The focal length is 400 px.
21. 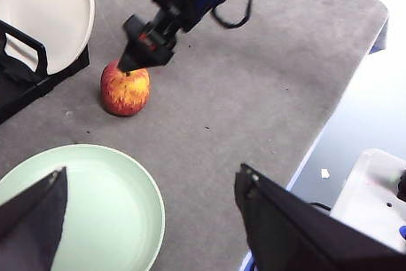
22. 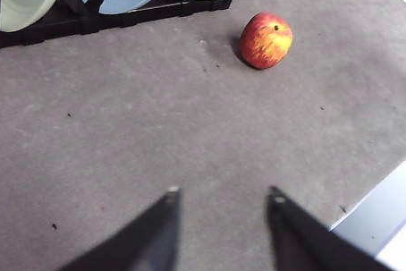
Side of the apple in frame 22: right.
